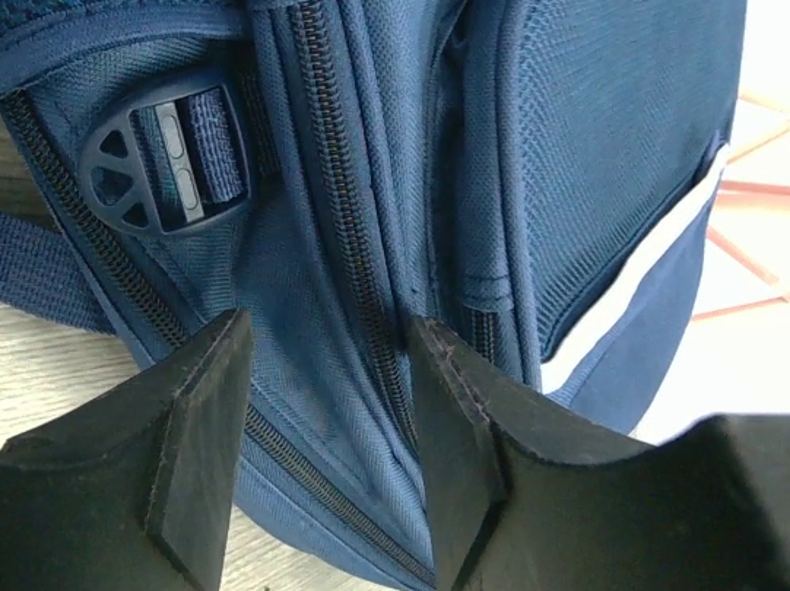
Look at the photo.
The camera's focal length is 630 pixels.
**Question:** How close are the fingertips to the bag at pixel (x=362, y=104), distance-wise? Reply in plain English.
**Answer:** The bag at pixel (x=362, y=104) sits 5.3 centimeters from the gripper's fingertips.

